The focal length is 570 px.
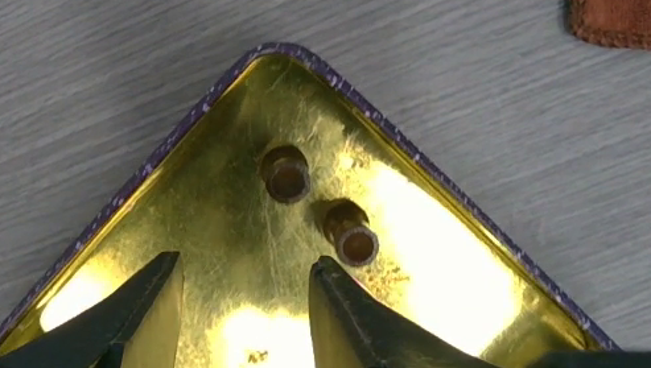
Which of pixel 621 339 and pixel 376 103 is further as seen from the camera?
pixel 621 339

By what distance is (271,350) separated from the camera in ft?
0.707

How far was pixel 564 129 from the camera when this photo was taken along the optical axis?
8.45 inches

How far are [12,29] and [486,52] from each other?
6.48 inches

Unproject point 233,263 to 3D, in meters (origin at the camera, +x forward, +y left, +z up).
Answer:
(0.208, 0.034, -0.029)

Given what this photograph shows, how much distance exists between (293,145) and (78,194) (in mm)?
81

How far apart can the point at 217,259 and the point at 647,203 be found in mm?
159

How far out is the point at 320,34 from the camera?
0.199 m

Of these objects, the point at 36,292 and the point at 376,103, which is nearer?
the point at 36,292

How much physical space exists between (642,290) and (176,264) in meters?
0.183

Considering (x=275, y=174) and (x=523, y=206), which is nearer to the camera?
(x=275, y=174)

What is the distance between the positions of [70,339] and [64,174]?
13.1cm

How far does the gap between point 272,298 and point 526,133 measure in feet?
0.357

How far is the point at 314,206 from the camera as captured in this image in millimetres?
207

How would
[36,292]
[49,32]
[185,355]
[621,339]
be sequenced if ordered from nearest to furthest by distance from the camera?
[36,292] < [49,32] < [185,355] < [621,339]

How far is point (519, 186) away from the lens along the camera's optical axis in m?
0.217

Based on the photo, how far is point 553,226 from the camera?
0.221m

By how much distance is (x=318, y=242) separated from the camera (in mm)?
209

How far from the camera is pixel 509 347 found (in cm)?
22.6

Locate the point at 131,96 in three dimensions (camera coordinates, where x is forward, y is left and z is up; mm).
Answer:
(196, 69, 31)

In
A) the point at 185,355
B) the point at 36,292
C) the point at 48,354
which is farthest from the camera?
the point at 185,355

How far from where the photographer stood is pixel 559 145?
0.216 metres

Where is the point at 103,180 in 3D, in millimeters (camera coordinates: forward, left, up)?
(200, 81, 1)
